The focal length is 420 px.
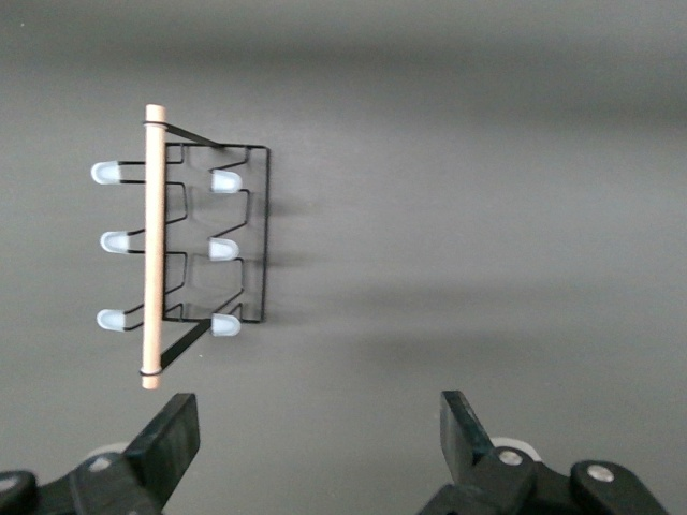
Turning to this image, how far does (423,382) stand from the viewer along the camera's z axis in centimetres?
56.3

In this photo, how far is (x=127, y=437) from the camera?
1.860ft

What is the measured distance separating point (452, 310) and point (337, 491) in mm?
303

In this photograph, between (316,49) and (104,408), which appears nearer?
(316,49)

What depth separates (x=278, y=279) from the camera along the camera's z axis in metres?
0.54

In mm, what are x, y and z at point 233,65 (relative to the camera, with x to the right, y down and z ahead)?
(-139, -241, 508)

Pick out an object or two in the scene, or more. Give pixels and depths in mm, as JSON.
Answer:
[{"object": "black cup holder", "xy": [253, 231], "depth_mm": 534}]

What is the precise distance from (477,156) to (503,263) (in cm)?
14.3

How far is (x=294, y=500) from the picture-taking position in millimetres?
583

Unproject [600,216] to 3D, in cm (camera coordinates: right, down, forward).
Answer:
(33.0, -6.0, 53.7)

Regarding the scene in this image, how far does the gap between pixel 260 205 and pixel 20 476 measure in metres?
0.45

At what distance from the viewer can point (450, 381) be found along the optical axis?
563 millimetres

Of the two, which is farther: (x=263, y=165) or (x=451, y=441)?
(x=263, y=165)

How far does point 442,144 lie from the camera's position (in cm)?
52.3

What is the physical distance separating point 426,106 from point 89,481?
1.676 ft

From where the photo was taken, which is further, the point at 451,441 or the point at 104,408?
the point at 104,408

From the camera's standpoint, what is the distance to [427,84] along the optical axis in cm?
51.3

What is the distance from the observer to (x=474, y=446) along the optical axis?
114 millimetres
